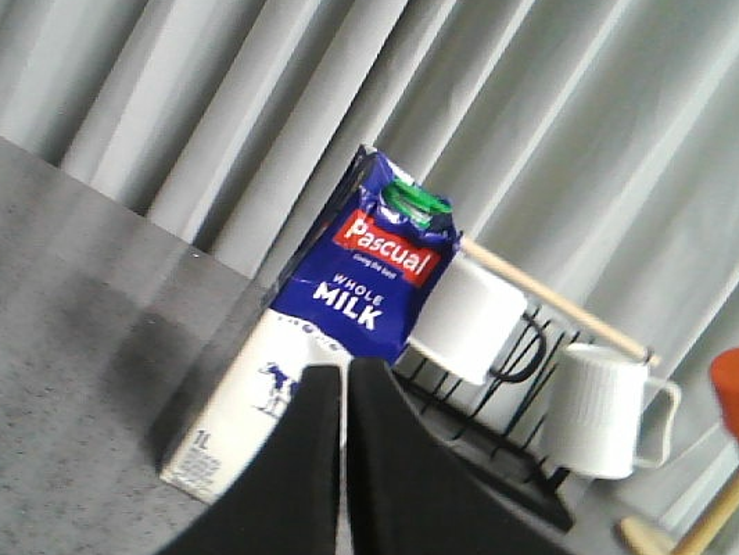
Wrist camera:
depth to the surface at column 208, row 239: 31.0 in
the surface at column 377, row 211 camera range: 13.2 in
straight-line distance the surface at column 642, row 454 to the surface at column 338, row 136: 17.4 in
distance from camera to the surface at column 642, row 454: 24.9 in
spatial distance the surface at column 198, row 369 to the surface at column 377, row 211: 8.9 in
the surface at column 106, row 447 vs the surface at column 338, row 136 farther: The surface at column 338, row 136
